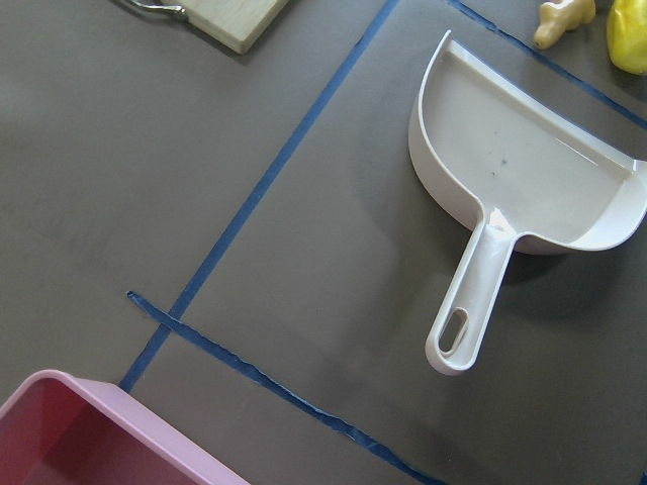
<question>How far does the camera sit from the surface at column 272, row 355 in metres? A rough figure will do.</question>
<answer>roughly 0.35 m</answer>
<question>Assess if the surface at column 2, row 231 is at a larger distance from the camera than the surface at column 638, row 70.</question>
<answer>no</answer>
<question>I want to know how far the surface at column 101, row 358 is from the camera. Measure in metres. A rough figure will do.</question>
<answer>roughly 0.34 m</answer>
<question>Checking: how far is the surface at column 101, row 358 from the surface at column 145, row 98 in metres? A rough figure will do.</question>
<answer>roughly 0.21 m</answer>
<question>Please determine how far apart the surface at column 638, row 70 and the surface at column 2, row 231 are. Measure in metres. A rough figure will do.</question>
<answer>roughly 0.58 m</answer>
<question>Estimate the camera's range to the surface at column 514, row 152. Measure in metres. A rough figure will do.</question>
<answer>roughly 0.43 m</answer>
